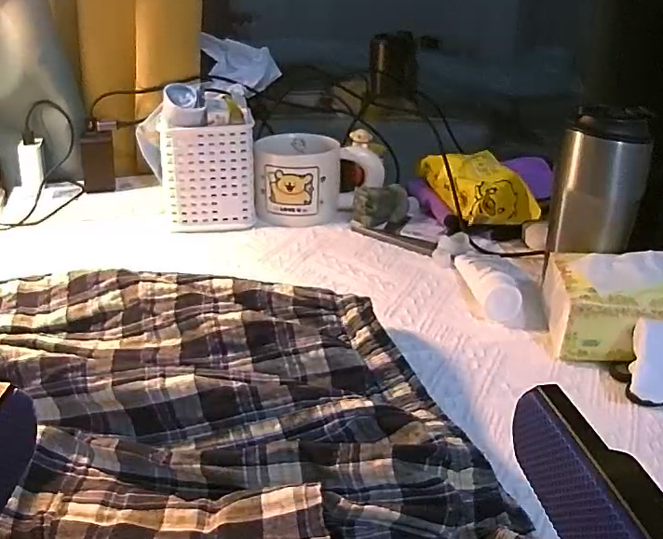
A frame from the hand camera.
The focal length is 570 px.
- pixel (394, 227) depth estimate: 60.5 cm
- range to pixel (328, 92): 74.6 cm
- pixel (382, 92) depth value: 77.2 cm
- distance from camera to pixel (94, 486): 26.8 cm
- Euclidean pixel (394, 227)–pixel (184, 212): 22.3 cm
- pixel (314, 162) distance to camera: 59.7 cm
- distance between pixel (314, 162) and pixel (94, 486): 41.4 cm
